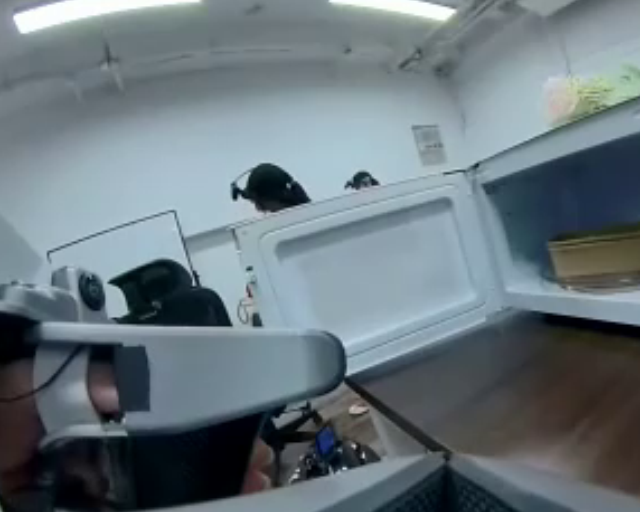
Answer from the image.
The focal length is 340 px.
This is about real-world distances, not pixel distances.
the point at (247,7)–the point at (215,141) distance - 1.32 m
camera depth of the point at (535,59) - 3.13 m
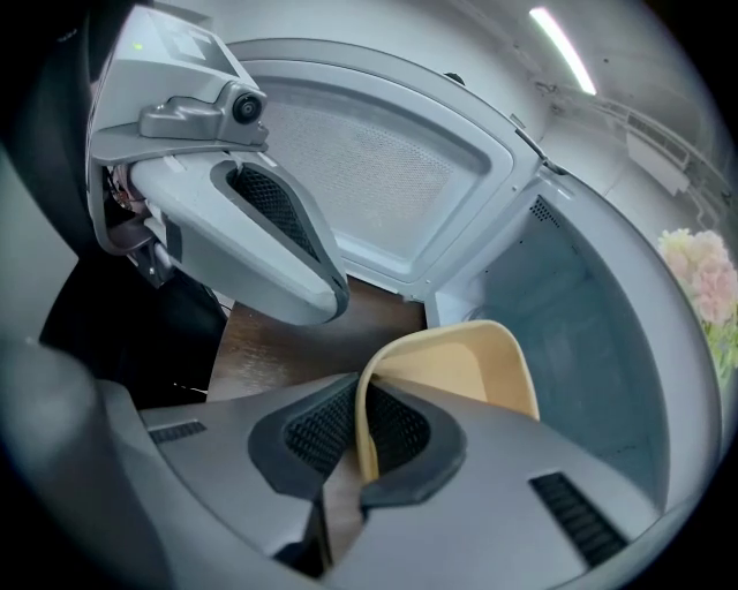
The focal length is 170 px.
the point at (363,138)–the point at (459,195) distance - 0.11 m
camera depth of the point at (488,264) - 0.19 m
